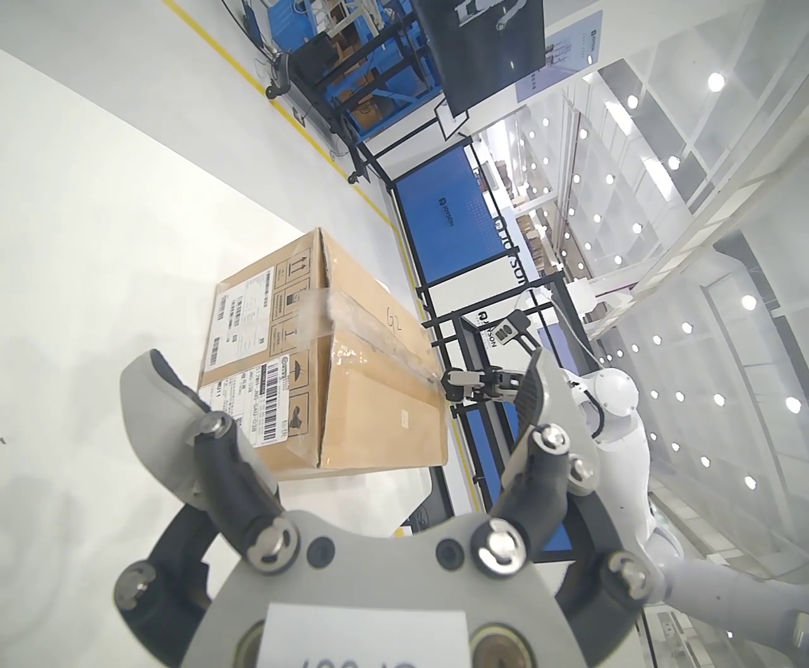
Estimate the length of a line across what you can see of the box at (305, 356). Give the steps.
Real size ≈ 31.3 cm
Endpoints: (230, 277), (412, 467)
Size in the image = sqrt((412 - 230)^2 + (467 - 277)^2) = 263 px
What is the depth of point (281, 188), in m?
1.739
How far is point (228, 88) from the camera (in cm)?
156.2
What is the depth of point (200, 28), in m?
1.491
